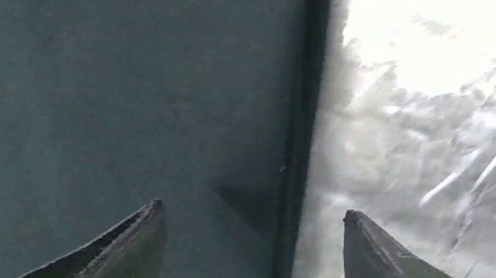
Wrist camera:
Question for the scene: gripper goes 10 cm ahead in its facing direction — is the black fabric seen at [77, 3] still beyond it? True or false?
False.

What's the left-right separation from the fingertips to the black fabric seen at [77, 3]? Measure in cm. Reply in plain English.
Roughly 5.9 cm left for the black fabric seen at [77, 3].

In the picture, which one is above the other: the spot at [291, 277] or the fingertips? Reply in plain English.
The fingertips appear above the spot at [291, 277] in the picture.

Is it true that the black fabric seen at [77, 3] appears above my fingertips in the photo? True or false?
True.

